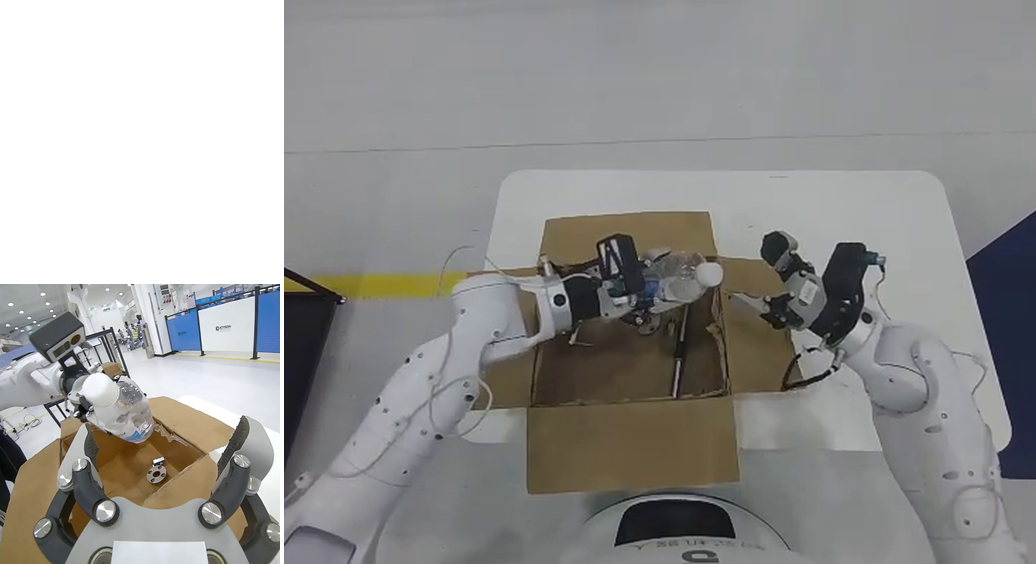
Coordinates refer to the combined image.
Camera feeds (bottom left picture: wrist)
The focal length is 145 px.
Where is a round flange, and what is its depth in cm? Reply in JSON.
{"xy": [157, 476], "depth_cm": 40.2}
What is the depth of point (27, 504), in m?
0.257
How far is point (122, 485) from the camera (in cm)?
41.7
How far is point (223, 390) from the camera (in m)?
1.939
